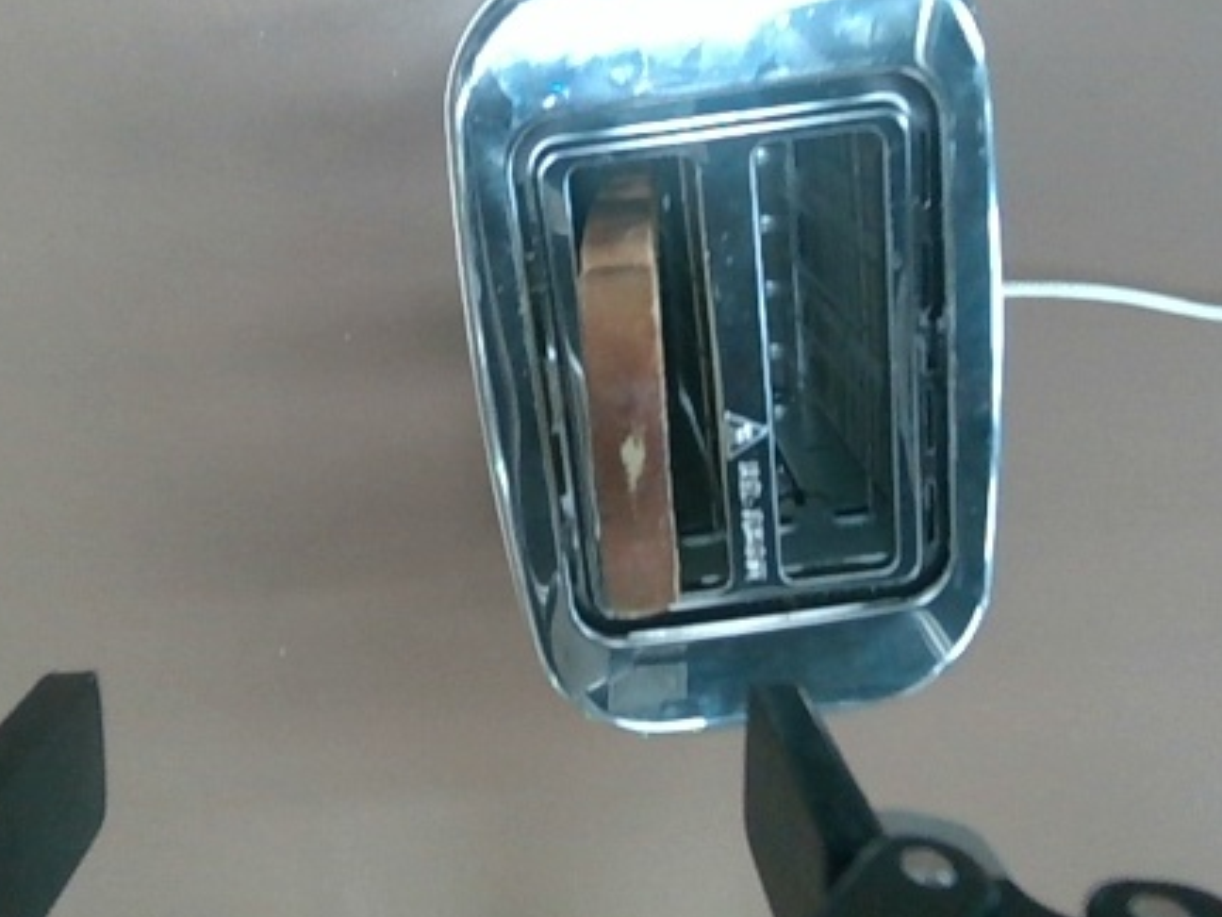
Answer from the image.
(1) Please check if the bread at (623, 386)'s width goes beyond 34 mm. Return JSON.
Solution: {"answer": false}
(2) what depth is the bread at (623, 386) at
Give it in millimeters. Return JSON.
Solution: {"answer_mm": 275}
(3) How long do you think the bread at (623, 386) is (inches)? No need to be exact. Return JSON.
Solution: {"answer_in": 4}
